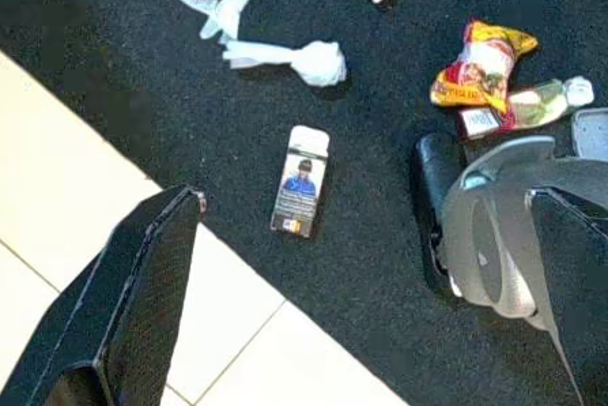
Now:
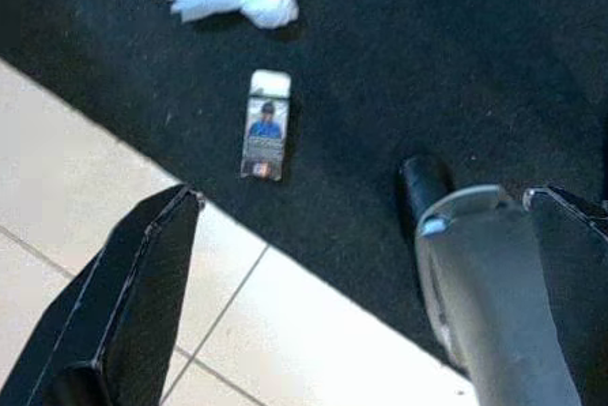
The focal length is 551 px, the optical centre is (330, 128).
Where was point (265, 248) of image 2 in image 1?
[282, 303]
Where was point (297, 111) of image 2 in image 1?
[332, 170]
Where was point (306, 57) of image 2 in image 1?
[348, 118]
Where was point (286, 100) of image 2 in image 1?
[324, 159]
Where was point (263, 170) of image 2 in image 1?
[292, 226]
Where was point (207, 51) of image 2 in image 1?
[250, 99]
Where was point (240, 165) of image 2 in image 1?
[269, 217]
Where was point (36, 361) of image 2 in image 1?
on the gripper
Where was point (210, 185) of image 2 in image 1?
[235, 233]
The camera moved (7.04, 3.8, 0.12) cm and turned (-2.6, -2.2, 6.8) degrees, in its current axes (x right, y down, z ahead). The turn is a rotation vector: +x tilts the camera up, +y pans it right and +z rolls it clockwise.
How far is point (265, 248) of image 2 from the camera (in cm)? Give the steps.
Same point in image 1: (282, 303)
Lens distortion: small
Corrected for the turn = (282, 303) rotated by (2.6, 2.2, -6.8) degrees = (323, 279)
Disparity in x = 323 - 265 = 58 px
Pixels from centre = 323 - 330 = -7 px
Depth = (focal length * move right - pixels from centre * move ahead) / disparity = (551 * 7.04 - (-7) * 0.12) / 58 = (3879.04 - (-0.84)) / 58 = 3879.88 / 58 = 66.9 cm
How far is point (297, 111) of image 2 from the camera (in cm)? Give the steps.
Same point in image 1: (332, 170)
Lens distortion: small
Corrected for the turn = (332, 170) rotated by (2.6, 2.2, -6.8) degrees = (357, 143)
Disparity in x = 357 - 297 = 60 px
Pixels from centre = 357 - 330 = 27 px
Depth = (focal length * move right - pixels from centre * move ahead) / disparity = (551 * 7.04 - 27 * 0.12) / 60 = (3879.04 - 3.24) / 60 = 3875.8 / 60 = 64.6 cm
